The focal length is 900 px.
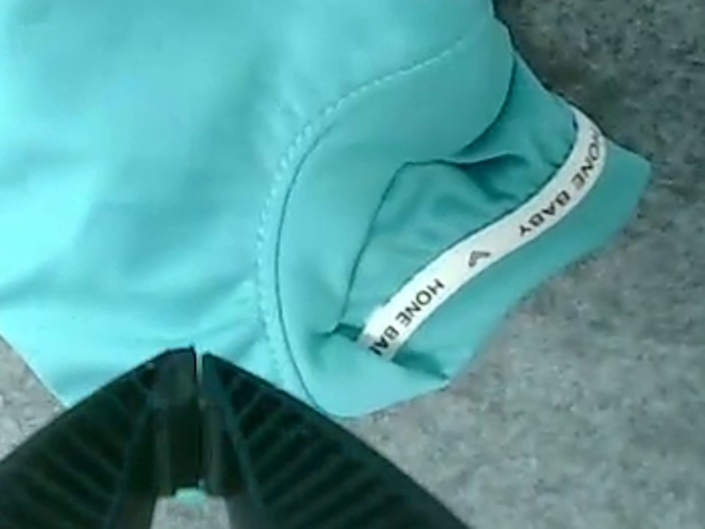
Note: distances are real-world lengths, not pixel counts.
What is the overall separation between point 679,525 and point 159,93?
166 millimetres

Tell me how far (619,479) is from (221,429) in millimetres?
147

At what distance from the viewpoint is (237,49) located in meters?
0.172

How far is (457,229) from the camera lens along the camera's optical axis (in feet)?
0.649

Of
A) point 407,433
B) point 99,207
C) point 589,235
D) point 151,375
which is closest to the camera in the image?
point 151,375

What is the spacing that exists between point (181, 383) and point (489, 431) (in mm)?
122

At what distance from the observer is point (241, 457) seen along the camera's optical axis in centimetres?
10.7

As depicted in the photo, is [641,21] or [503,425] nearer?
[641,21]

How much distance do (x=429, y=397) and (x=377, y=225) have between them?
2.05 inches

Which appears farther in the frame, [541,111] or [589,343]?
[589,343]

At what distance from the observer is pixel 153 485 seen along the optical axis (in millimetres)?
115

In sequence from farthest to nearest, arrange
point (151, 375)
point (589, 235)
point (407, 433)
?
point (407, 433) → point (589, 235) → point (151, 375)

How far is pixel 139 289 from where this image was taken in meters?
0.183

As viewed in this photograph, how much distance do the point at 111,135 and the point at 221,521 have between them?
0.368 ft

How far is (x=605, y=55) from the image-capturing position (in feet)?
0.681

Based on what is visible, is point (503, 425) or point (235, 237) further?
point (503, 425)

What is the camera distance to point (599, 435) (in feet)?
0.757

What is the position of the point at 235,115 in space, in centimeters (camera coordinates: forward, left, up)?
(17.8, 2.3, 3.0)

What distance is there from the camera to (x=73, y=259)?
17.7 centimetres

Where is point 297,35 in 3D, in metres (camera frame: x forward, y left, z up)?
(0.172, 0.010, 0.044)

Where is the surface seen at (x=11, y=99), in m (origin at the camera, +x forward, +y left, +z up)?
(0.163, 0.064, 0.031)

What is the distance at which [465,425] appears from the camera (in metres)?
0.229

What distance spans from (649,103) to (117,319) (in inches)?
5.02
